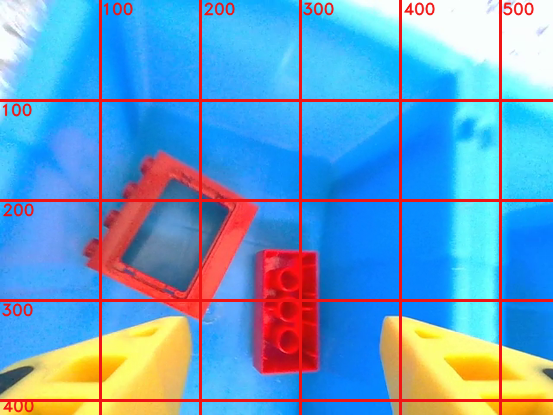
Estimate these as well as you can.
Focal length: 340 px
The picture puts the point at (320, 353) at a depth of 18.7 centimeters.
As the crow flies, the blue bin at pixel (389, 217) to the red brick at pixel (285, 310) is 7.7 centimeters.
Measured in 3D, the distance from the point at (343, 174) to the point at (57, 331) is 16.9 centimeters.
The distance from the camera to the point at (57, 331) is 13.8 centimeters.
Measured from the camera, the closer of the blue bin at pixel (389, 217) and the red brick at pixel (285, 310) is the blue bin.
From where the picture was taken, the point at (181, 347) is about 8.7 centimeters away.
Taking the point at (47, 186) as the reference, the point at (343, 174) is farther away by 11.7 centimeters.
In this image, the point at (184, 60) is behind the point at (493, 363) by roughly 8.8 centimeters.
